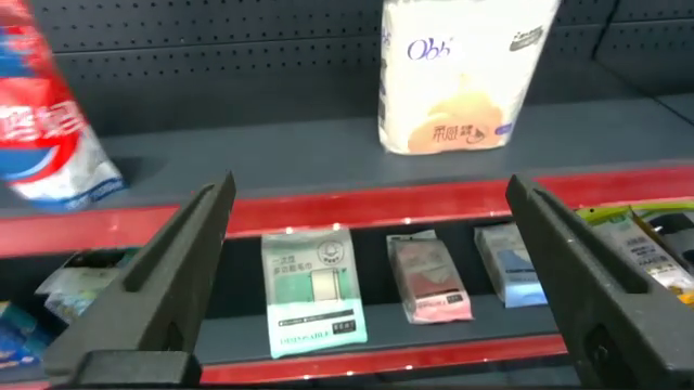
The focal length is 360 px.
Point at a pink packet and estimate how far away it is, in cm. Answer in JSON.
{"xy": [435, 297], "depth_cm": 68.8}
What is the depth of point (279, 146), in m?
0.443
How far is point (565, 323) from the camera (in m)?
0.092
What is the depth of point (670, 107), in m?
0.464
